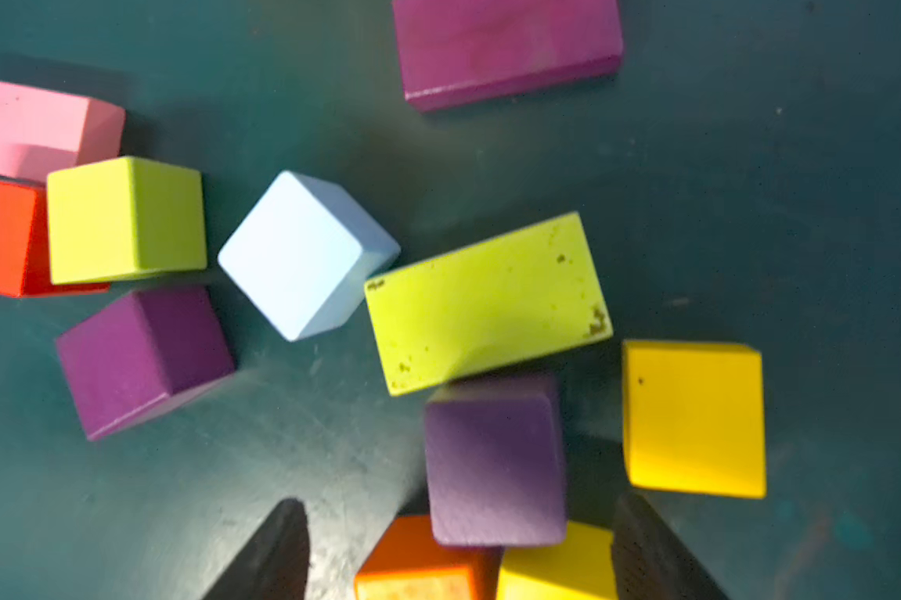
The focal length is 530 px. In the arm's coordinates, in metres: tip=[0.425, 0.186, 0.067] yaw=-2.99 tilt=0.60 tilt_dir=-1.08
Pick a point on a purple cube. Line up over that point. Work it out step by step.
Purple cube: at (492, 428)
Where the gripper would land: (474, 488)
Error right in the image ≈ 0.004 m
Error up in the image ≈ 0.013 m
Image right, in the arm's axes = (cos(yaw), sin(yaw)) = (cos(-2.99), sin(-2.99)) = (-0.989, -0.151)
Image up, in the arm's axes = (-sin(yaw), cos(yaw)) = (0.151, -0.989)
Move = error right × image right + error up × image up = 0.004 × (-0.989, -0.151) + 0.013 × (0.151, -0.989) = (-0.002, -0.013) m
Target = tip + move = (0.425, 0.186) + (-0.002, -0.013) = (0.423, 0.173) m
Length of the move = √((-0.002)² + (-0.013)²) = 0.013 m
Lined up before the move (within 0.02 m)? 0.013 < 0.02, so yes
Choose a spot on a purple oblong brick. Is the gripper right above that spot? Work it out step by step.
Purple oblong brick: at (519, 27)
Where the gripper would land: (474, 488)
Error right in the image ≈ 0.010 m
Error up in the image ≈ 0.104 m
Image right, in the arm's axes = (cos(yaw), sin(yaw)) = (cos(-2.99), sin(-2.99)) = (-0.989, -0.151)
Image up, in the arm's axes = (-sin(yaw), cos(yaw)) = (0.151, -0.989)
Move = error right × image right + error up × image up = 0.010 × (-0.989, -0.151) + 0.104 × (0.151, -0.989) = (0.006, -0.104) m
Target = tip + move = (0.425, 0.186) + (0.006, -0.104) = (0.431, 0.082) m
Length of the move = √(0.006² + (-0.104)²) = 0.104 m
Lined up (within 0.02 m)? 0.104 ≥ 0.02, so no
